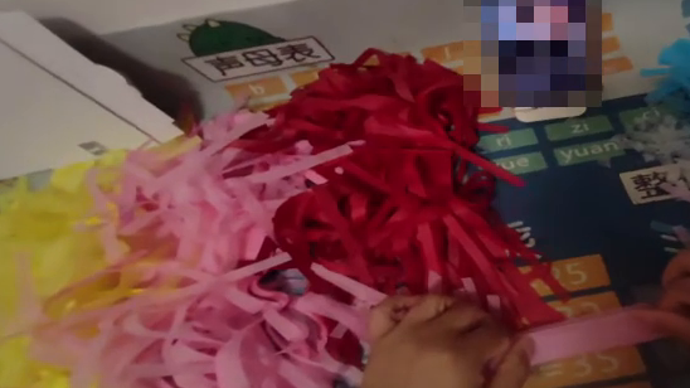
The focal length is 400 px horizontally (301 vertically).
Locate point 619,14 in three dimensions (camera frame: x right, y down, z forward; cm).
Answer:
(26.0, -24.2, 32.5)

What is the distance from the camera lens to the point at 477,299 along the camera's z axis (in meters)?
0.281

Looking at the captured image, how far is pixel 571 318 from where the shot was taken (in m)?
0.250

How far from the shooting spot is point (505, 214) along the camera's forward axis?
308 millimetres

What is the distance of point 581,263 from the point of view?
10.37 inches

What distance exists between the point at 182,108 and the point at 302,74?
0.137 metres

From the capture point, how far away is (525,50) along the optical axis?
0.357m

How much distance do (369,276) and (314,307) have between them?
47mm

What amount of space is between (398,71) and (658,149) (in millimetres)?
249

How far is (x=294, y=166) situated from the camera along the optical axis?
1.231 feet

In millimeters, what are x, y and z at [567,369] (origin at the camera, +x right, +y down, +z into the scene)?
(142, 160, 239)

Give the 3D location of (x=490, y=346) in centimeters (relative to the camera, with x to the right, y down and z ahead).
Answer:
(8.3, 12.3, 22.8)

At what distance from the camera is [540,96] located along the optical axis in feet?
1.141

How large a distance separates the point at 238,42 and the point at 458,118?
0.719 ft

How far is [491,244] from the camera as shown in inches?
11.54

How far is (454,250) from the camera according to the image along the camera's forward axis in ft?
0.991
